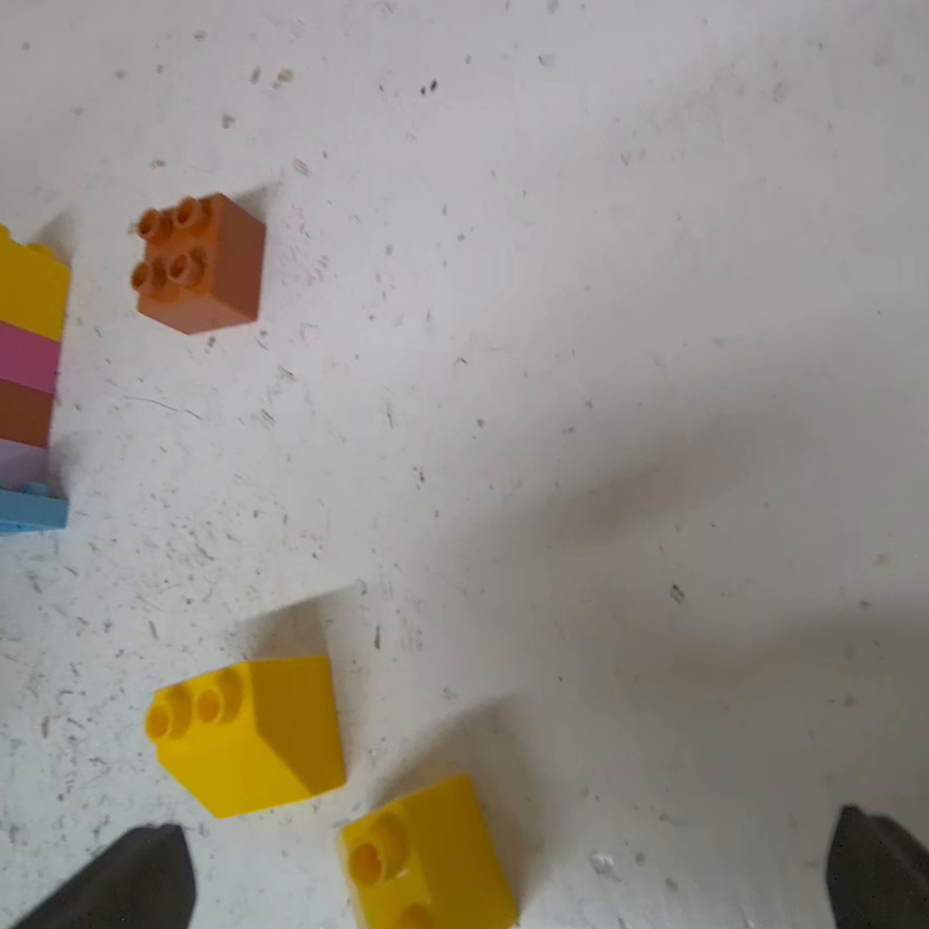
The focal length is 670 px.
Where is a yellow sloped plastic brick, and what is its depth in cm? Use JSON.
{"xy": [428, 896], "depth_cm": 12.7}
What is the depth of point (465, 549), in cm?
17.0
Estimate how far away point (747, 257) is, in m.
0.15
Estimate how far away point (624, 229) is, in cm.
16.8
